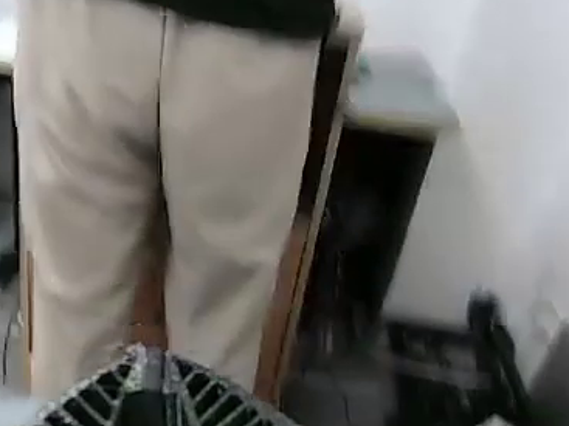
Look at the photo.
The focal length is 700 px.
How far off is the surface at 455,191 from whoever took this picture (cm)? Digits only.
157
What's the distance from my viewpoint to the surface at 169,19 (cm)? Digits only.
65
What's the range from the camera to the surface at 554,67 (cm)? Digits only.
132
How far is the surface at 169,19 away from the surface at 242,293 (cm)? Digits only.
33
Work out which of the surface at 517,59 and the surface at 242,293 is closer to the camera.
surface at 242,293
How far away from the viewer does the surface at 414,8 sit (cm)? Digits only.
160
Check whether the distance from the camera to the surface at 565,68 is below 88 cm.
no
Let me check the distance from the surface at 565,68 to the surface at 414,8. In cm, please. Digits only.
42
